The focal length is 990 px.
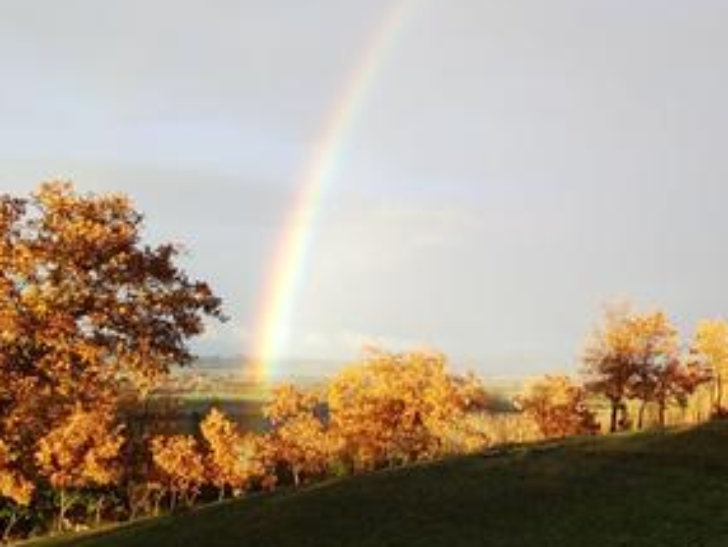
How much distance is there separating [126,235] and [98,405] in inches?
278

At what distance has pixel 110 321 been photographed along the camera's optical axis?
42614 millimetres

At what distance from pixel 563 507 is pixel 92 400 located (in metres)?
23.5

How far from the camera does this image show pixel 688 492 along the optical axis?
48115 mm

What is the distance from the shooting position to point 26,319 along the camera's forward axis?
40.2m

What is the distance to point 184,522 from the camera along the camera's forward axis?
2622 inches

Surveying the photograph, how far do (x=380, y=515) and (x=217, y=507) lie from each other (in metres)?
19.4

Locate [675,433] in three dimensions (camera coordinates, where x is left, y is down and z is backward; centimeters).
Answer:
(-2108, 1088, -6483)

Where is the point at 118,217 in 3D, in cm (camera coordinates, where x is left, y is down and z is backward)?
(1007, -235, -4311)

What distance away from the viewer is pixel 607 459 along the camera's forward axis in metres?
59.7

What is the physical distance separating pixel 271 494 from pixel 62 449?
101ft

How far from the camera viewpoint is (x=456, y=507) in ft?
177

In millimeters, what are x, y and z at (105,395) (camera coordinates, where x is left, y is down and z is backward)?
(10238, 4926, -41911)

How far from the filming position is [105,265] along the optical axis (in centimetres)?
4260

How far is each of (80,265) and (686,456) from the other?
35364 mm

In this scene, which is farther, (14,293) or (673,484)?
(673,484)

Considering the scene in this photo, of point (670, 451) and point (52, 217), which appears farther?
point (670, 451)

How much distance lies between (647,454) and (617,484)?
7597 millimetres

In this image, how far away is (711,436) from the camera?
6106 centimetres

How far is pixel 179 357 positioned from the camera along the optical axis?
1722 inches
